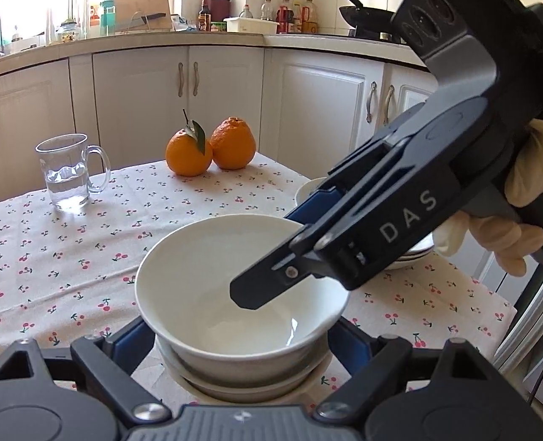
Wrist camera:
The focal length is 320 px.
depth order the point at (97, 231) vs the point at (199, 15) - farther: point at (199, 15)
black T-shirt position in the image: not in view
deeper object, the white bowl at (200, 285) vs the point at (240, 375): white bowl at (200, 285)
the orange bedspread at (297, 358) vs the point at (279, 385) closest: no orange bedspread in view
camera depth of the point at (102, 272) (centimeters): 28.9
